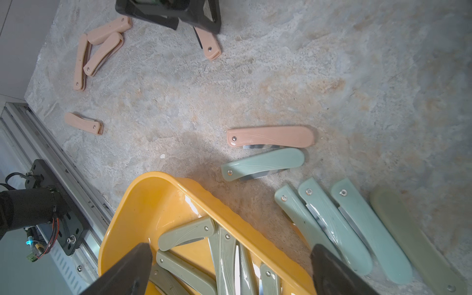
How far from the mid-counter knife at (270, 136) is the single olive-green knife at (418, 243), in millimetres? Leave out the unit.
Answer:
159
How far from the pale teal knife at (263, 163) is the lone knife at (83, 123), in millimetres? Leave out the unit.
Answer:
346
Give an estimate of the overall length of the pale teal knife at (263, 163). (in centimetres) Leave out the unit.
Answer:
9.9
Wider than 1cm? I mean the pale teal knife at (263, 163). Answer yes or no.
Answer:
yes
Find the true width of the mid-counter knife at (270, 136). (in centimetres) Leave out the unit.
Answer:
2.1
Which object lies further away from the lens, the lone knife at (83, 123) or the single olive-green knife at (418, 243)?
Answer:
lone knife
